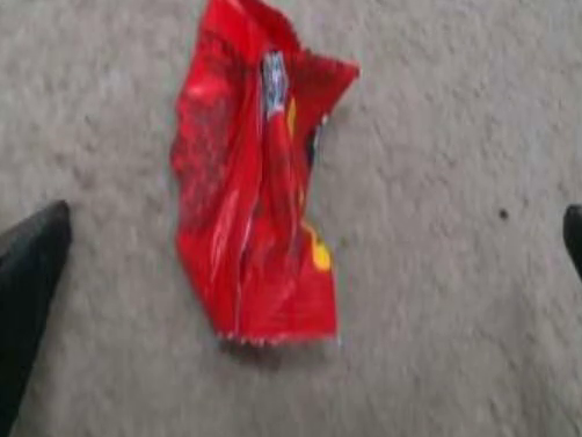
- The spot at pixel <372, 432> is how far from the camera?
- Somewhere near 0.137 m.
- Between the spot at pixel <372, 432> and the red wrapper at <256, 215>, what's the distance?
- It comes to 0.049 m.
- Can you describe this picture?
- A crumpled red wrapper with some yellow and black on it lies on a speckled grey-beige surface, with dark gripper tips at the left and right edges.
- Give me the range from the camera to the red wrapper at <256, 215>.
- The depth is 0.128 m.
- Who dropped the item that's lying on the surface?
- Can't tell from the photo.
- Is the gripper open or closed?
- The gripper is open.
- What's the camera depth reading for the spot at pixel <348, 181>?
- The spot at pixel <348, 181> sits about 0.158 m away.
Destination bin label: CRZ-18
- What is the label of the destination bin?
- CRZ-18
